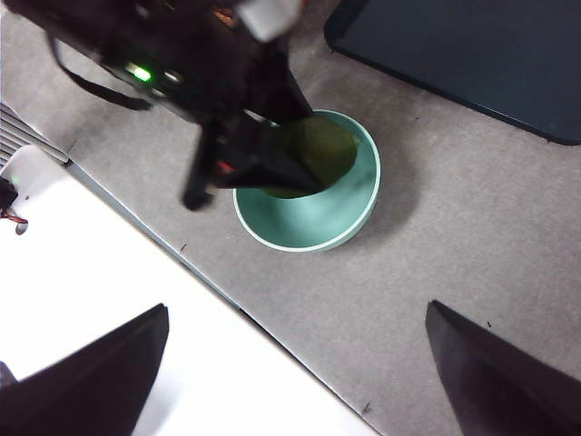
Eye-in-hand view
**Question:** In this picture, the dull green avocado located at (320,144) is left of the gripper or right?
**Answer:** Right

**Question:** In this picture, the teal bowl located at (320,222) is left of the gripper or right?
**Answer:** Right

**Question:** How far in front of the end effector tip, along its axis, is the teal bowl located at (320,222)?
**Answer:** 22.4 cm

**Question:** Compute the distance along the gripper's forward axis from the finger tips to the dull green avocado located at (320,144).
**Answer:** 17.5 cm

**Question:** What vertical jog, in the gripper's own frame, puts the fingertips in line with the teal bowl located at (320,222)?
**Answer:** Down: 6.0 cm

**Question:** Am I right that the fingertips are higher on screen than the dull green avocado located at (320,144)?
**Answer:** No

